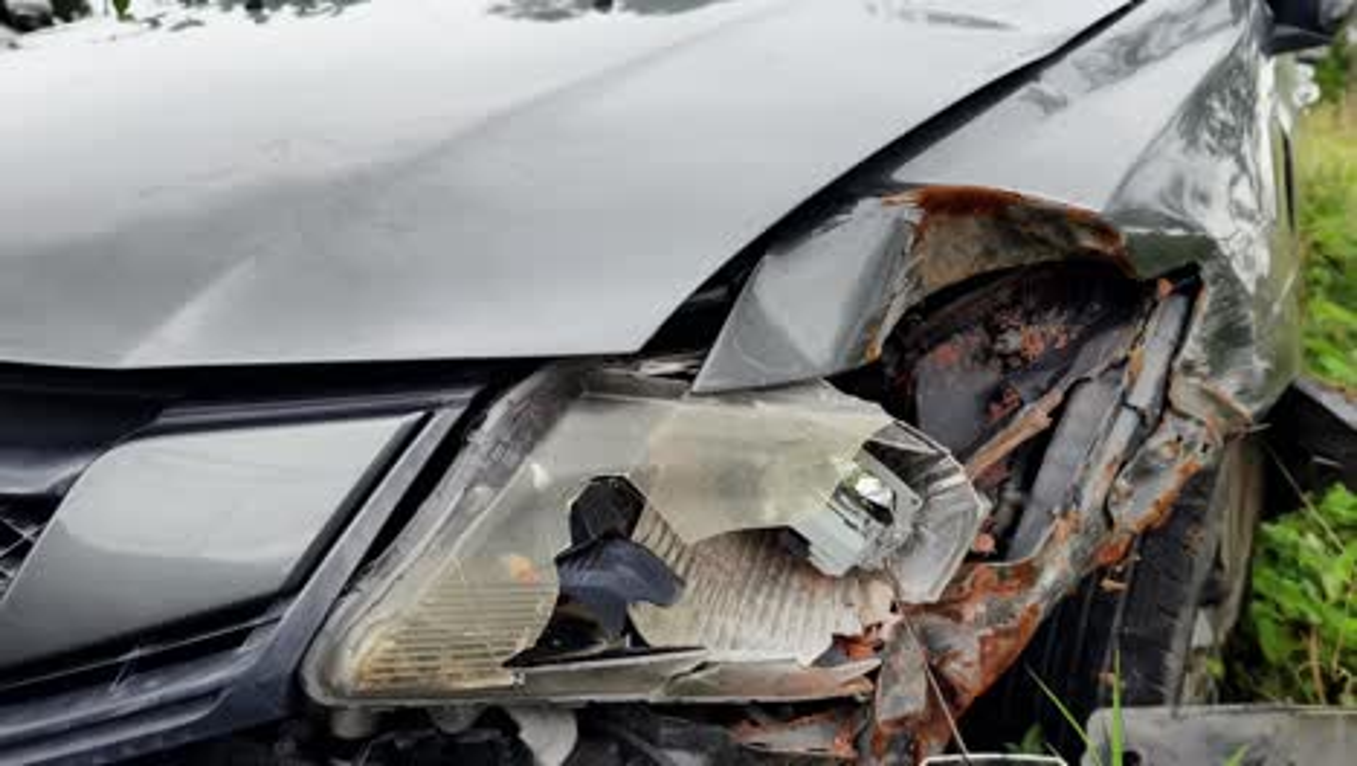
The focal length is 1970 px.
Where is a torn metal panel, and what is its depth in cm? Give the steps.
Location: (1039, 575)
Edge pixels: (882, 755), (1178, 303)
Span in pixels = √((1178 - 882)² + (755 - 303)²) = 540 px
Real span ≈ 47.0 cm
Distance = focal length · real span / span in pixels = 1970 · 47.0 / 540 = 171.5 cm
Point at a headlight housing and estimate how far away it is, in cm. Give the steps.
Location: (677, 529)
Edge pixels: (323, 633), (961, 471)
Span in pixels = √((961 - 323)² + (633 - 471)²) = 658 px
Real span ≈ 51.4 cm
Distance = focal length · real span / span in pixels = 1970 · 51.4 / 658 = 153.9 cm
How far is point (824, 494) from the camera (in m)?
1.568
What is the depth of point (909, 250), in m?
1.672
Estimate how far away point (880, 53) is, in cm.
183.1
